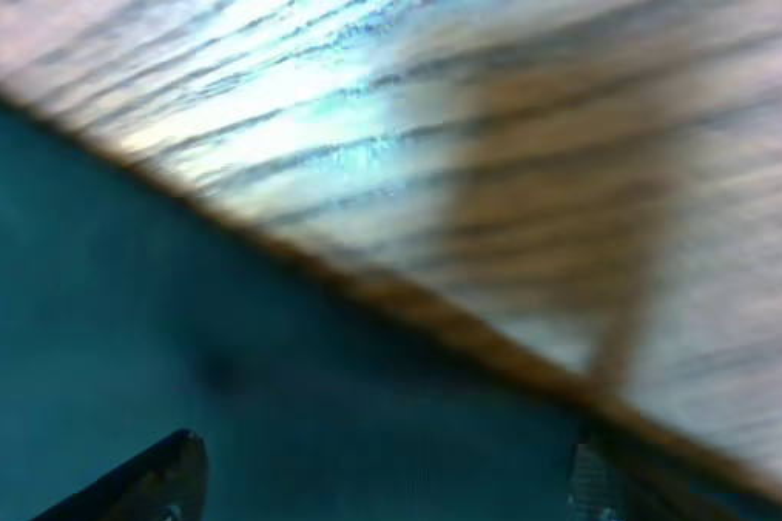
Input: Let me know the depth of the dark fabric at x=107, y=329. Roughly is fine. Reply in plain English.
Output: 4 inches.
Input: Is the gripper pointing at the dark fabric at x=107, y=329 tightly enough, meaning within 2 inches? (yes/no)
Output: No.
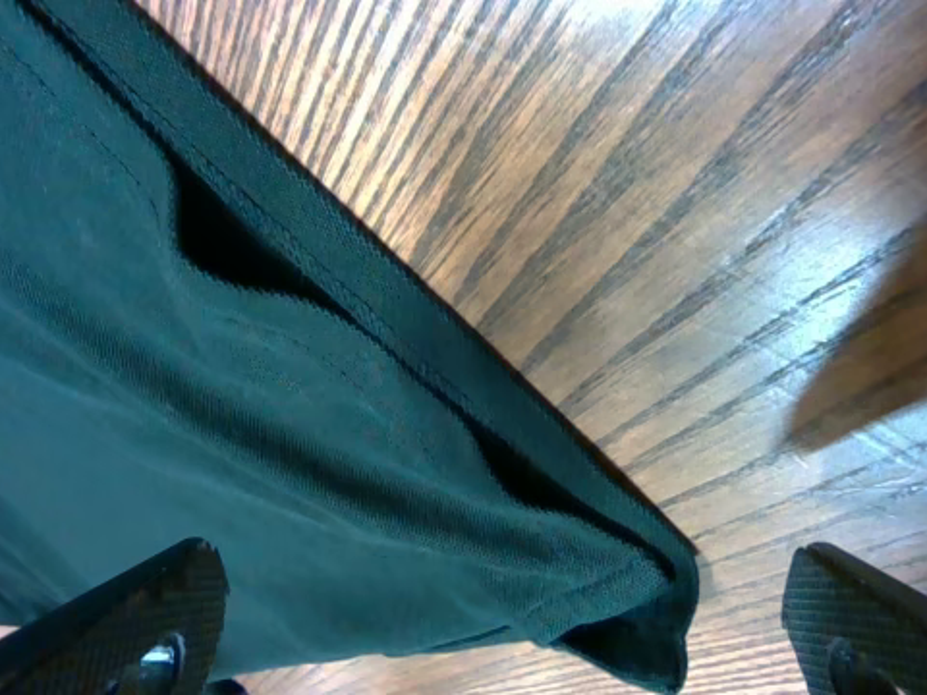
Input: Let me know the depth of the dark fabric at x=186, y=373. Roughly is fine. Reply in plain English.
Output: 6 inches.
Input: Is the gripper pointing at the dark fabric at x=186, y=373 tightly enough, meaning within 1.9 inches? (yes/no)
Output: No.
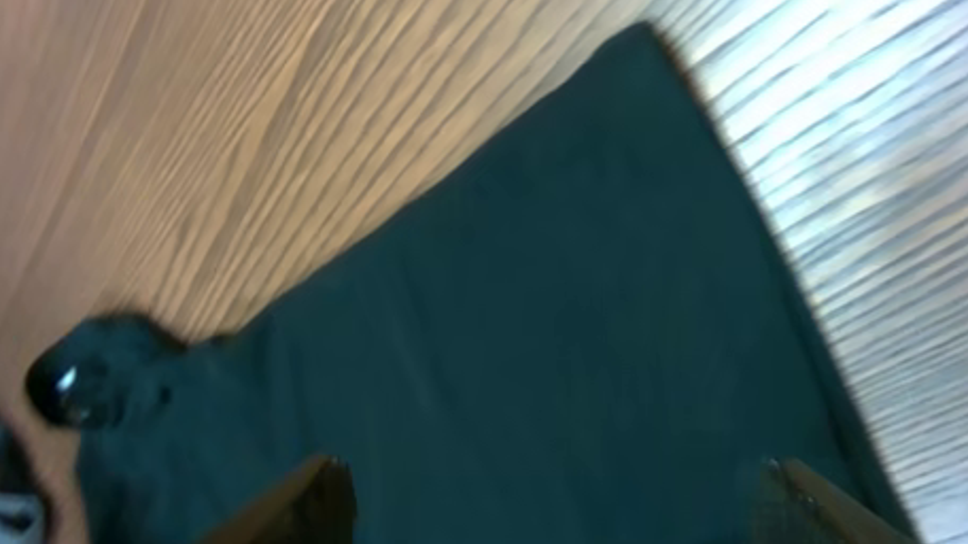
Input: Let me know the depth of the dark fabric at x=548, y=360. Roughly is fine. Reply in plain English.
Output: 11 inches.
Input: Is the gripper pointing at the dark fabric tightly enough, meaning within 2 inches? (yes/no)
Output: No.
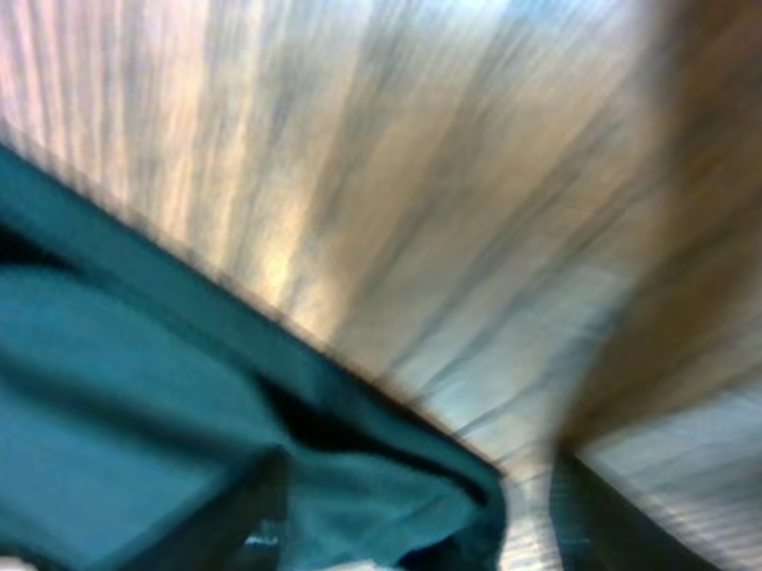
Input: Let me know the depth of the dark fabric at x=145, y=438. Roughly is fine. Reply in plain English.
Output: 6 inches.
